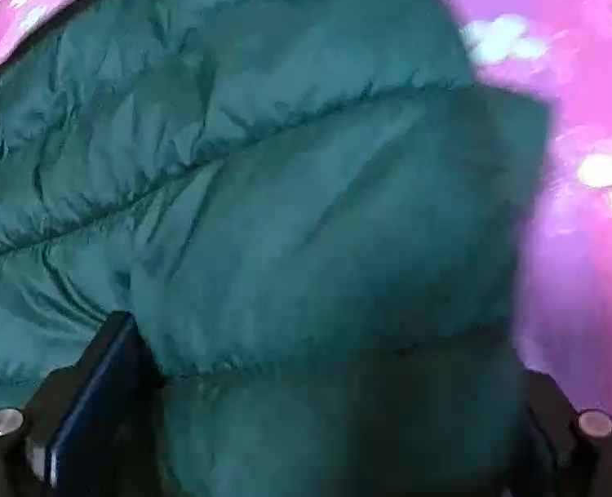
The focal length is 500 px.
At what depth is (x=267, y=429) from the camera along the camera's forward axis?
0.281 feet

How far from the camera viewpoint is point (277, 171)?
0.099 metres

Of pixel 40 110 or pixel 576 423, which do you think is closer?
pixel 576 423

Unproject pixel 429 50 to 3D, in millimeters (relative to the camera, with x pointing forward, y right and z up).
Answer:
(102, 28, 43)

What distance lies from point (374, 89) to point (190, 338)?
0.210 feet

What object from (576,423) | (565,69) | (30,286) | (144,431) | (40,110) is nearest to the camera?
(576,423)

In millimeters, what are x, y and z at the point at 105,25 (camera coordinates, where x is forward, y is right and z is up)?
(147, -68, 74)

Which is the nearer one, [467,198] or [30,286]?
[467,198]

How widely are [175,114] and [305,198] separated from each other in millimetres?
42

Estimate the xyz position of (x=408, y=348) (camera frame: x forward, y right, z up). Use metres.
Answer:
(0.085, 0.018, -0.018)

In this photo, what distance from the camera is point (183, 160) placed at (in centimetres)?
11.1

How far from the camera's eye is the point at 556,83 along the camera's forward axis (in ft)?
0.639

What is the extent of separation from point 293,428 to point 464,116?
7.0 centimetres

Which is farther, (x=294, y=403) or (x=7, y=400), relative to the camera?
(x=7, y=400)

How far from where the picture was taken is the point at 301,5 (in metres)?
0.111

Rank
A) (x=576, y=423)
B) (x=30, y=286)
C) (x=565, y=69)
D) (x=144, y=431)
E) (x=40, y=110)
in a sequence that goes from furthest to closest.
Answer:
(x=565, y=69) → (x=40, y=110) → (x=30, y=286) → (x=144, y=431) → (x=576, y=423)

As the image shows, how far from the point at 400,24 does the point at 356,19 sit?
1.0cm

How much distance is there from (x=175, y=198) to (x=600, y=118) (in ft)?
0.575

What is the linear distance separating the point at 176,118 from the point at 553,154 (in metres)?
0.148

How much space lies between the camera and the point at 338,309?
8.9cm

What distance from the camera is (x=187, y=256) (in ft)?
0.338

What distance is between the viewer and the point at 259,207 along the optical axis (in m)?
0.098

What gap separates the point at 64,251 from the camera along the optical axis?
0.124m
